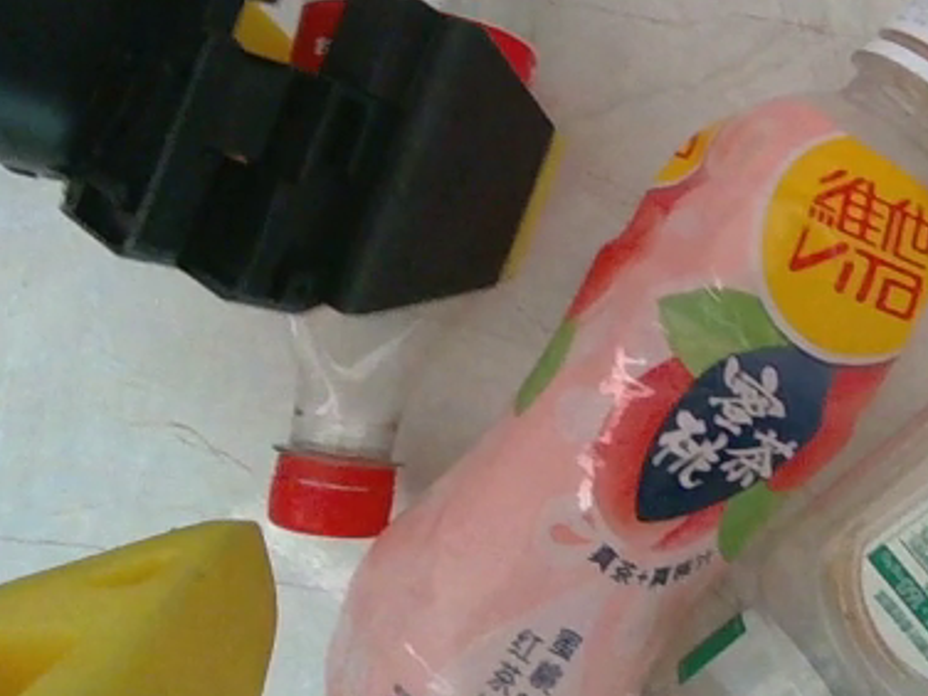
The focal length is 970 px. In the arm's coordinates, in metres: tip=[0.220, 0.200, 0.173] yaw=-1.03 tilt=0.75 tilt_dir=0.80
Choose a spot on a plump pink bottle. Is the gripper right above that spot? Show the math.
Plump pink bottle: at (724, 425)
Where the gripper would land: (731, 509)
Error right in the image ≈ 0.001 m
Error up in the image ≈ 0.017 m
Image right, in the arm's axes = (cos(yaw), sin(yaw)) = (cos(-1.03), sin(-1.03)) = (0.515, -0.857)
Image up, in the arm's axes = (-sin(yaw), cos(yaw)) = (0.857, 0.515)
Move = error right × image right + error up × image up = 0.001 × (0.515, -0.857) + 0.017 × (0.857, 0.515) = (0.015, 0.008) m
Goal = tip + move = (0.220, 0.200) + (0.015, 0.008) = (0.235, 0.208) m
Distance to move = √(0.015² + 0.008²) = 0.017 m
Lined up (within 0.02 m)? 0.017 < 0.02, so yes
